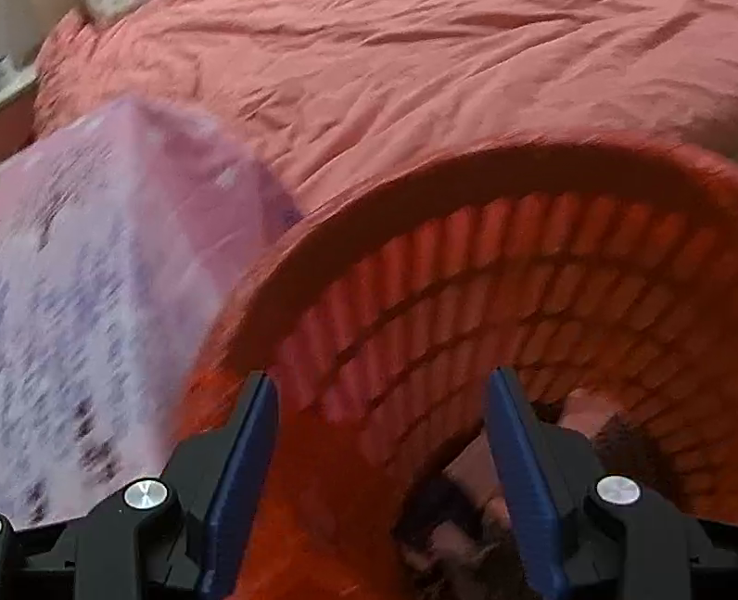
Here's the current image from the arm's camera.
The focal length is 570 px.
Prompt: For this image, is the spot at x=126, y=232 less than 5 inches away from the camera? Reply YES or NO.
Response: NO

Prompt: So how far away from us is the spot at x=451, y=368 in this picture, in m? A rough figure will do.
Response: 0.37

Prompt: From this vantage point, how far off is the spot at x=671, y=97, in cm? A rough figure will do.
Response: 65

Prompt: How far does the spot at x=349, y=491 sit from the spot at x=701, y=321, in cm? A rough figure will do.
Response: 21

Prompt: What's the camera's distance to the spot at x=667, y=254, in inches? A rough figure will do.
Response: 11

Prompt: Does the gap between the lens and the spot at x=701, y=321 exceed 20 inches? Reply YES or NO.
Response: NO

